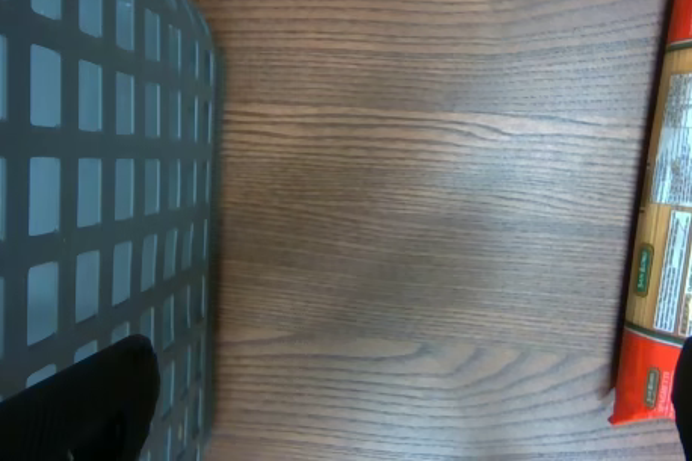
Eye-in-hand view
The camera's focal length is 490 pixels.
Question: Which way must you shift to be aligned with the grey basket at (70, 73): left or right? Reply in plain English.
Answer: In this image, the grey basket at (70, 73) sits on the gripper's left.

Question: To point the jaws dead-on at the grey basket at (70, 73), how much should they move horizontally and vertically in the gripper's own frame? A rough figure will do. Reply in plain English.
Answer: In gripper coordinates, pointing the fingers straight at the grey basket at (70, 73) calls for a shift of 13 centimeters to the left and 3 centimeters up.

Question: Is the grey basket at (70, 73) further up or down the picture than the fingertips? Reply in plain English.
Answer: In the picture, the grey basket at (70, 73) appears further up.

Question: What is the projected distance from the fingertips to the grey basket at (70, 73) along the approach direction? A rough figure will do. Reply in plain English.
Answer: Along the tool axis, the grey basket at (70, 73) sits beyond the tool tip by 12 centimeters.

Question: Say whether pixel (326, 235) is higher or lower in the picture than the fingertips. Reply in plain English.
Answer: Pixel (326, 235) is higher in the picture.

